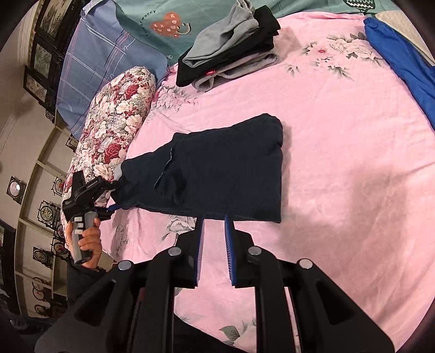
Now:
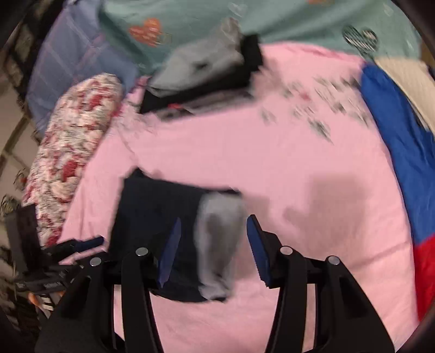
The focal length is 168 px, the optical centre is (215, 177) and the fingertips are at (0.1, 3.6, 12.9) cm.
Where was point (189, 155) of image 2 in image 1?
[229, 109]
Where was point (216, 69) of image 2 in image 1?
[241, 33]
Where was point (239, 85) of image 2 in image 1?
[264, 47]
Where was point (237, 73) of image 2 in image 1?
[258, 35]
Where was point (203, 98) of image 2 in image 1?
[233, 62]
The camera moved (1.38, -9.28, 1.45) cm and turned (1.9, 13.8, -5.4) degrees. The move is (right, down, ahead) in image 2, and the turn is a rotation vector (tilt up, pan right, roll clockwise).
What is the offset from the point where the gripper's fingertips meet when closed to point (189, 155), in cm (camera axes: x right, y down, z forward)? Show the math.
Match in image 1: (229, 109)
Lens distortion: too large to triangulate
Depth by eye ≈ 33.6 cm
Right of the camera ≈ -5.3 cm
Down from the camera ≈ -4.6 cm
From the fingertips = (right, down, depth) - fingertips = (-5.3, -4.6, 33.6) - (0.1, 3.6, 12.9) = (-5.4, -8.2, 20.7) cm
Between the fingers? no
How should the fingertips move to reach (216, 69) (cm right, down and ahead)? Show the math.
Match in image 1: (241, 33)
Lens distortion: too large to triangulate
Depth by eye ≈ 25.4 cm
Right of the camera ≈ 0.2 cm
Down from the camera ≈ -19.3 cm
From the fingertips = (right, down, depth) - fingertips = (0.2, -19.3, 25.4) - (0.1, 3.6, 12.9) = (0.1, -22.9, 12.5) cm
Between the fingers? no
